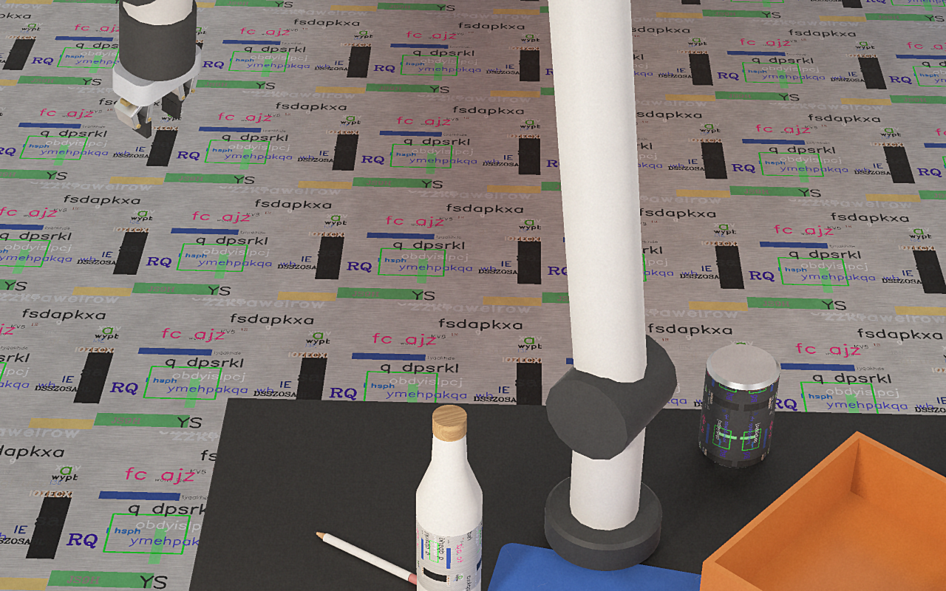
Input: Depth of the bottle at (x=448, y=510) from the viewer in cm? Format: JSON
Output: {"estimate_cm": 168}
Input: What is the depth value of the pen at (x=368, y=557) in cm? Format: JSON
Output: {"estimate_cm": 183}
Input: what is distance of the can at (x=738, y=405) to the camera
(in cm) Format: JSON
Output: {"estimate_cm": 190}
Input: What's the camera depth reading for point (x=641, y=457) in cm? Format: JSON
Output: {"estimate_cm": 180}
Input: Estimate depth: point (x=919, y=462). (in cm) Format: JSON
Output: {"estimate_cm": 196}
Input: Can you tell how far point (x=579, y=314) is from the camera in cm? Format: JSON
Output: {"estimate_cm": 169}
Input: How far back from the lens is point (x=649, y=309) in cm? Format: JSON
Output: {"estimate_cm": 318}
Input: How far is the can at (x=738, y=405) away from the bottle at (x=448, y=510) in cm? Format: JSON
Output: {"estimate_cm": 37}
